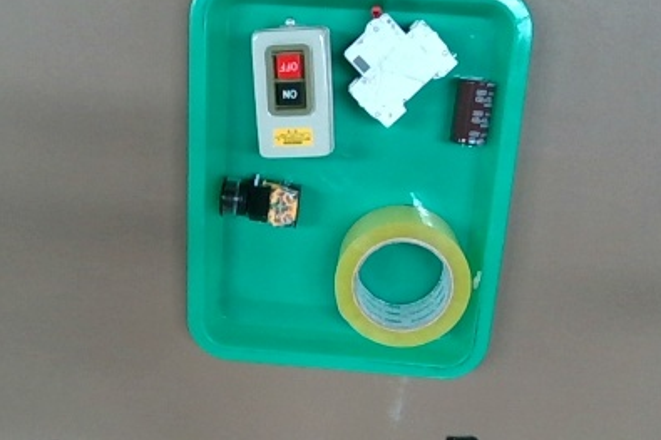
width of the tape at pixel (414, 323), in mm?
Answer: 109
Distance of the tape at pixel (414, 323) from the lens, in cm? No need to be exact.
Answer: 55
